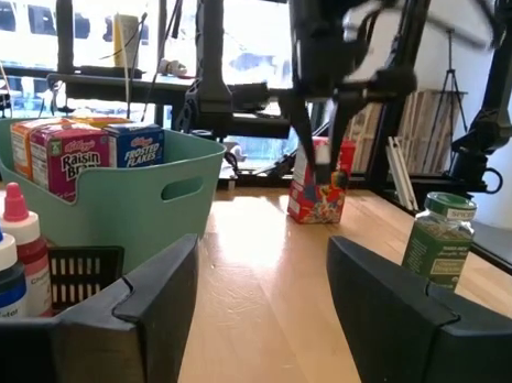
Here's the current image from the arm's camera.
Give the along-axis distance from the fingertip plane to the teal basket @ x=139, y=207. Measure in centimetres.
20.6 centimeters
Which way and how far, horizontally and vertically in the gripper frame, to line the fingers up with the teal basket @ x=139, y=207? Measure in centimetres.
left by 9.3 centimeters, then down by 7.3 centimeters
